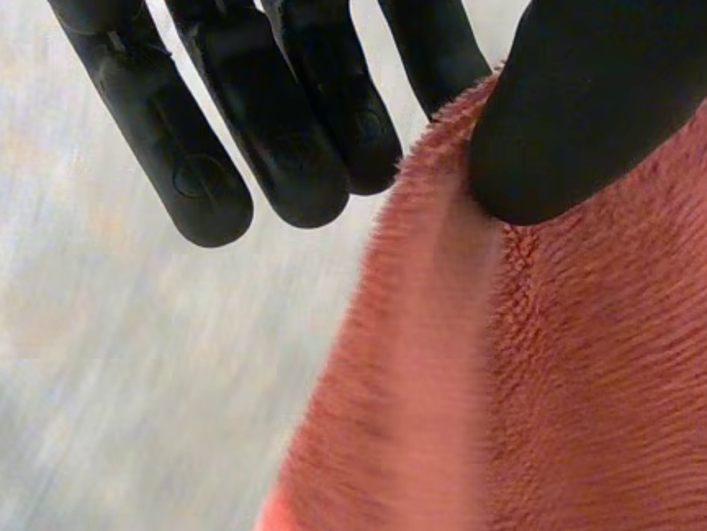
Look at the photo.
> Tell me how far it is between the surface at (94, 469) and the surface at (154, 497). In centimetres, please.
about 4.8cm
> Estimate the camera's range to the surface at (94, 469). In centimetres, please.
about 48.3cm
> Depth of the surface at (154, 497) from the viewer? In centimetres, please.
about 48.6cm
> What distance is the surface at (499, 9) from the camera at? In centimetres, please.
about 55.2cm
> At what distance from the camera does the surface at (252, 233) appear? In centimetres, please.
about 51.1cm
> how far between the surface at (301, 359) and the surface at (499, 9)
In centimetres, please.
about 34.7cm
